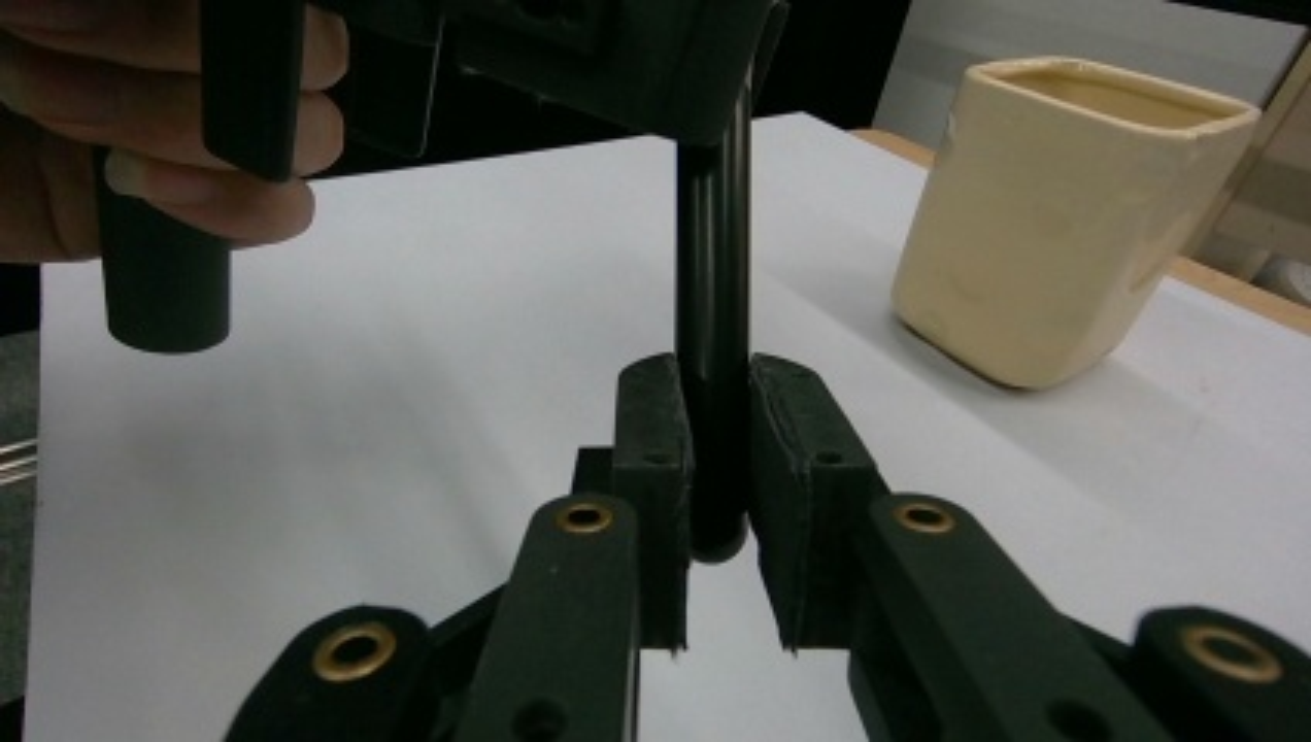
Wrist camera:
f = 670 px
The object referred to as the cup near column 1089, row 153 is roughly 135 mm long.
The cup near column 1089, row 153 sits 218 mm from the camera.
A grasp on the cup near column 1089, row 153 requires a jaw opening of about 94 mm.
